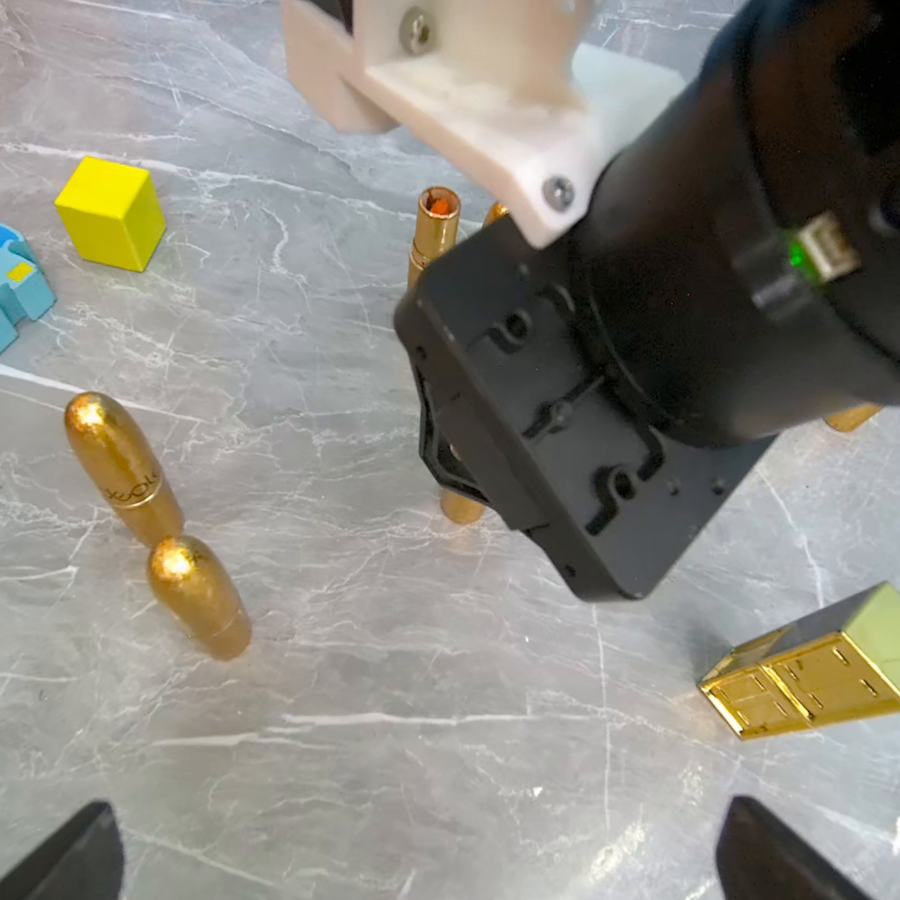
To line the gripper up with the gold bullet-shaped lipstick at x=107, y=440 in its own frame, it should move 9 cm to the left and 2 cm up.
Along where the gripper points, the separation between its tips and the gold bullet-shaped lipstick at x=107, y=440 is 9 cm.
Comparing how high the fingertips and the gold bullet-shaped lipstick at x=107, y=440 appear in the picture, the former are lower.
